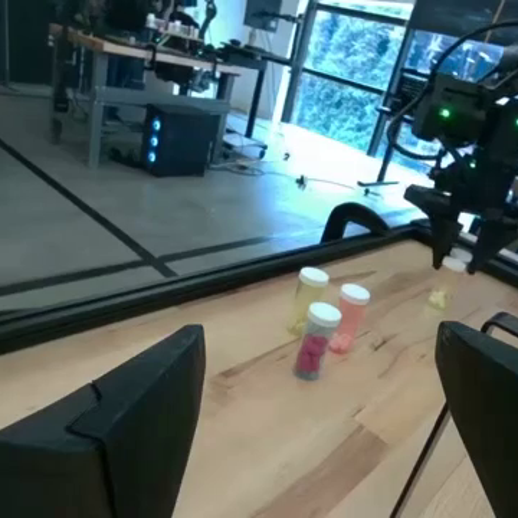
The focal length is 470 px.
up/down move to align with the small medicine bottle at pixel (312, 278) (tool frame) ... Down 10 centimetres
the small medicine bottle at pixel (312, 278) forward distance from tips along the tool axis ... 29 centimetres
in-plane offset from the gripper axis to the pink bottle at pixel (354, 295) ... Right 6 centimetres, down 11 centimetres
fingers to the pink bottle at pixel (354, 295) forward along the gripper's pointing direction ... 28 centimetres
